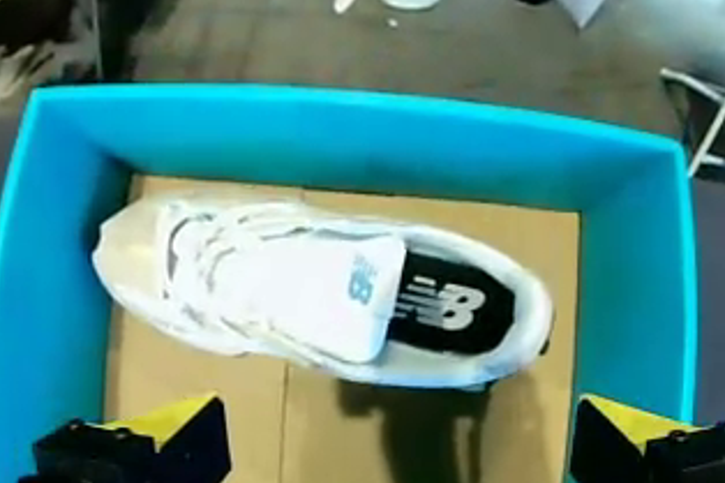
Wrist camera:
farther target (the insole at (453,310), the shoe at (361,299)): insole
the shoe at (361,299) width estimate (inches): 3.0
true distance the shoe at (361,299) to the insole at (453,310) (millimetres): 84
